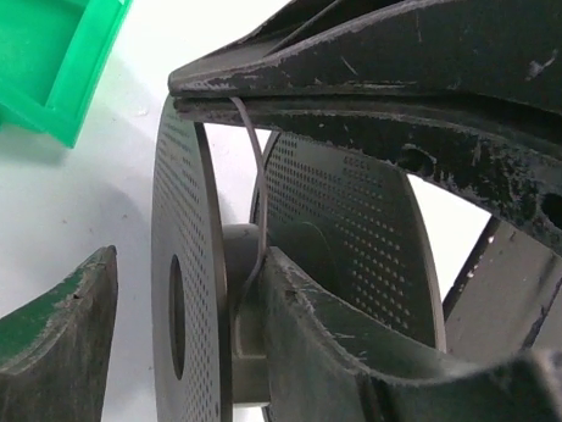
[request] Can you tell how far the spot at <45, 381> is from the camera? Tell me briefly.
[reply] Roughly 7.3 centimeters from the viewpoint.
[request] Can you tell how far the hub at <245, 303> is from the camera? Tell me briefly.
[reply] Roughly 16.6 centimeters from the viewpoint.
[request] Can you tell how far the spot at <98, 114> is from the camera? Tell me briefly.
[reply] Roughly 33.6 centimeters from the viewpoint.
[request] Can you tell how far the spot at <48, 172> is from the camera? Tell me briefly.
[reply] Roughly 31.7 centimeters from the viewpoint.
